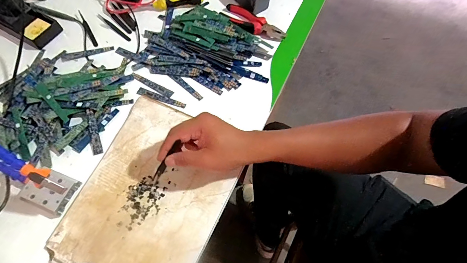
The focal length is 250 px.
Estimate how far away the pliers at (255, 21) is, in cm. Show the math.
Edge pixels: (226, 7), (283, 40)
True size parallel to the image plane ≈ 14.5 cm
Apparent size = √((283 − 226)² + (40 − 7)²) = 66 px
Depth = focal length × true size / apparent size = 250 × 14.5 / 66 = 54.9 cm
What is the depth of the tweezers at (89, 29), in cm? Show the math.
Edge pixels: (78, 12), (96, 47)
True size parallel to the image plane ≈ 8.7 cm
Apparent size = √((96 − 78)² + (47 − 12)²) = 39 px
Depth = focal length × true size / apparent size = 250 × 8.7 / 39 = 55.8 cm
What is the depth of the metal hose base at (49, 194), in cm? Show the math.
Edge pixels: (22, 187), (65, 209)
True size parallel to the image plane ≈ 7.6 cm
Apparent size = √((65 − 22)² + (209 − 187)²) = 48 px
Depth = focal length × true size / apparent size = 250 × 7.6 / 48 = 39.6 cm
